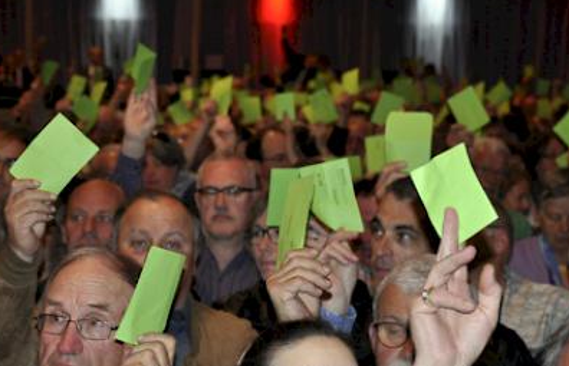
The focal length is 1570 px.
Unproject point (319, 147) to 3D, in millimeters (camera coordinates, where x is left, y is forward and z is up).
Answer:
(-241, 10761, 246)

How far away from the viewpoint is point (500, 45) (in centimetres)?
2751

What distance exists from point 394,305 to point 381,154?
356 centimetres

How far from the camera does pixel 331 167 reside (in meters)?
4.64

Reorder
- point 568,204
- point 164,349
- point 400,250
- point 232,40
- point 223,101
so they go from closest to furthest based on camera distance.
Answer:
point 164,349 < point 400,250 < point 568,204 < point 223,101 < point 232,40

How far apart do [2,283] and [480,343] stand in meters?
2.02

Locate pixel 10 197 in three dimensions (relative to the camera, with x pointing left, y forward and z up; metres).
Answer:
(0.78, 4.49, -0.04)

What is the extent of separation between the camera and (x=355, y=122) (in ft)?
40.0

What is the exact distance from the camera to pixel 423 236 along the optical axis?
5.31 m

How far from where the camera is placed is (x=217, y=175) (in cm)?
627

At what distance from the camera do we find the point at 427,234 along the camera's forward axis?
210 inches

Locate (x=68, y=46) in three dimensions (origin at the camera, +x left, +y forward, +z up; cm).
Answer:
(371, 2686, 234)

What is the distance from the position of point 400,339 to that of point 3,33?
2356 cm

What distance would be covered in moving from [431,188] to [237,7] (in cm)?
2400

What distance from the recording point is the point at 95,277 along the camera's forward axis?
384 centimetres

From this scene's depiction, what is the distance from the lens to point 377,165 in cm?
756

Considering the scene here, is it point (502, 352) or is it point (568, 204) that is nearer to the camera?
point (502, 352)

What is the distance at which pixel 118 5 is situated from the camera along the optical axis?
2679 centimetres

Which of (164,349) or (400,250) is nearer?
(164,349)

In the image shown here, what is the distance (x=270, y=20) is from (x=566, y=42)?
5.13 meters

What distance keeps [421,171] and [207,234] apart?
3060 millimetres

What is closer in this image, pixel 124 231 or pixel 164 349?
pixel 164 349

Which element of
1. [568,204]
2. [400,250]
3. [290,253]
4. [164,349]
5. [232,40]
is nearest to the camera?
[164,349]
